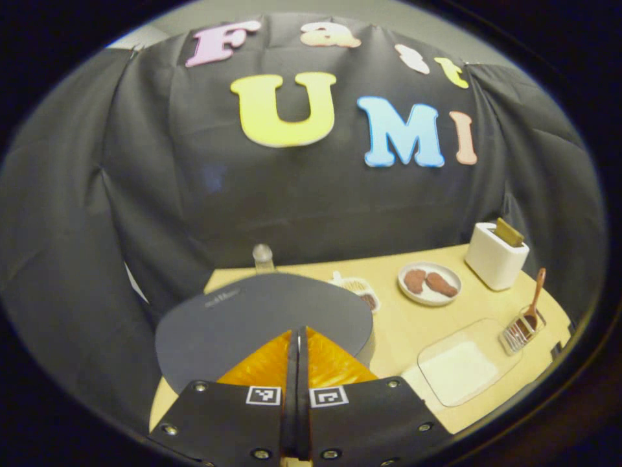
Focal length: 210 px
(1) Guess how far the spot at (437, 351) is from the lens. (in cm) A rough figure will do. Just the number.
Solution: 32
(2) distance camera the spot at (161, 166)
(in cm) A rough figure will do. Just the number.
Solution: 52
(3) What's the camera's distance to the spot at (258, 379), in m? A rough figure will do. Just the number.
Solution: 0.07
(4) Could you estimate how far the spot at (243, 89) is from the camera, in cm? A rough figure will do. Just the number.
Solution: 49
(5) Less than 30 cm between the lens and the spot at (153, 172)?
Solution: No.
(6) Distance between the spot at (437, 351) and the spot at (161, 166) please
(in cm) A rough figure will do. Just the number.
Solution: 98
